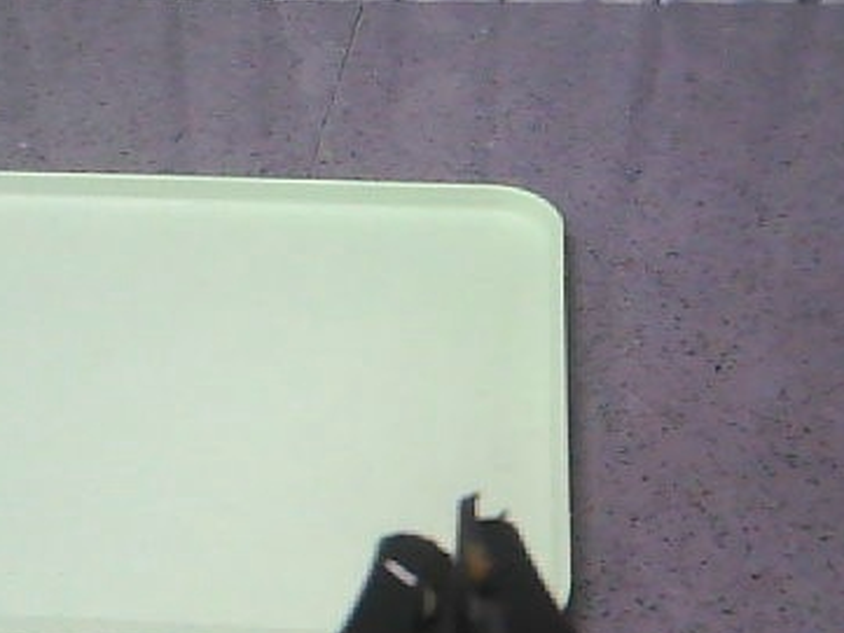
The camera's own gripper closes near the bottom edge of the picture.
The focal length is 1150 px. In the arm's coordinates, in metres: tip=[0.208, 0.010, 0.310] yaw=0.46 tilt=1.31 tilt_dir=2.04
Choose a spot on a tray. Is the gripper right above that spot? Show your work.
Tray: pixel (113, 416)
Where the gripper would land: below the image
Error right in the image ~ -0.134 m
Error up in the image ~ 0.247 m
Image right, in the arm's axes = (cos(yaw), sin(yaw)) = (cos(0.46), sin(0.46)) = (0.896, 0.444)
Image up, in the arm's axes = (-sin(yaw), cos(yaw)) = (-0.444, 0.896)
Move = error right * image right + error up * image up = -0.134 * (0.896, 0.444) + 0.247 * (-0.444, 0.896) = (-0.230, 0.162) m
Goal = tip + move = (0.208, 0.010) + (-0.230, 0.162) = (-0.022, 0.172) m
Length of the move = sqrt((-0.230)**2 + 0.162**2) = 0.281 m
Lined up (within 0.02 m)? 0.281 >= 0.02, so no
